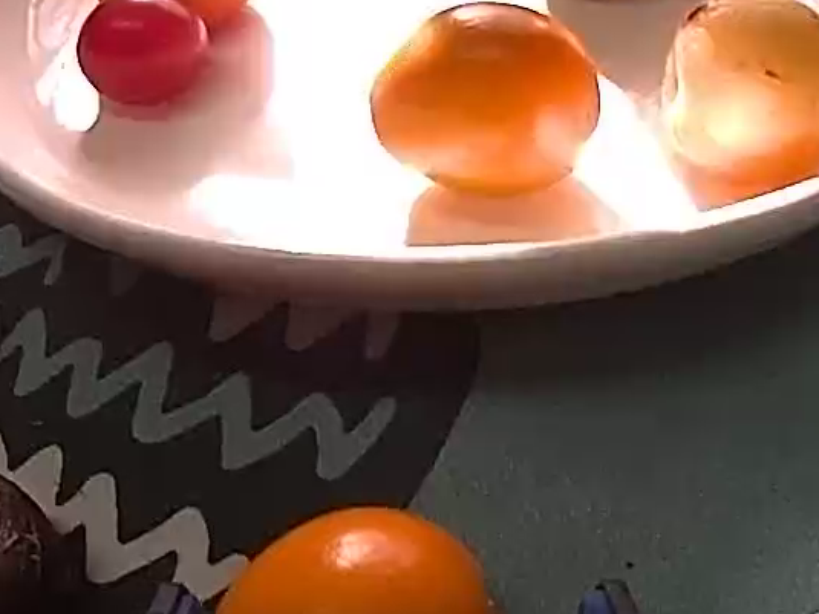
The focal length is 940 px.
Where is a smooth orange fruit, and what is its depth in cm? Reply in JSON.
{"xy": [490, 98], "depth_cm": 15.3}
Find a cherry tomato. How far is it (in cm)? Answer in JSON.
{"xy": [143, 43], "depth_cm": 20.1}
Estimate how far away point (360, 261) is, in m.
0.132
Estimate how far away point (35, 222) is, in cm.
20.3
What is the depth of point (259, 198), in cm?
18.9
